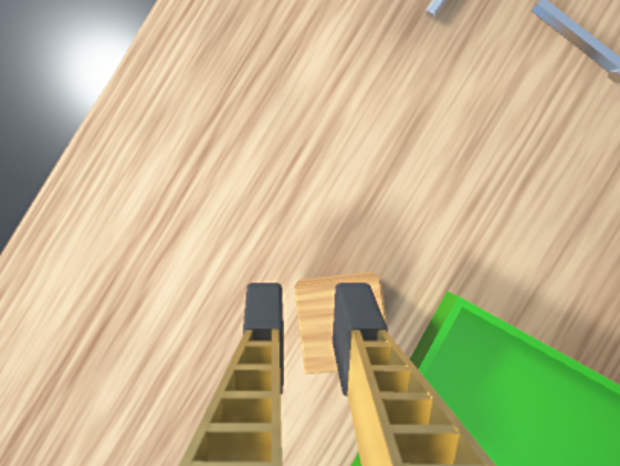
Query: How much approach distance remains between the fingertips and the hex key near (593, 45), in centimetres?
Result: 14.3 cm
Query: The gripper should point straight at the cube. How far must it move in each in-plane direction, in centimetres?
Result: right: 1.3 cm / down: 5.1 cm
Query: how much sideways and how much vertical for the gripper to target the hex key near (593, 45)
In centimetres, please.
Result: right: 15.9 cm / up: 6.8 cm
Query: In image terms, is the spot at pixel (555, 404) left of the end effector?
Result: no
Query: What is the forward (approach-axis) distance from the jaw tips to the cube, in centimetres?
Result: 7.0 cm
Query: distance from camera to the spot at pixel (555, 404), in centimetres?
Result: 21.9 cm
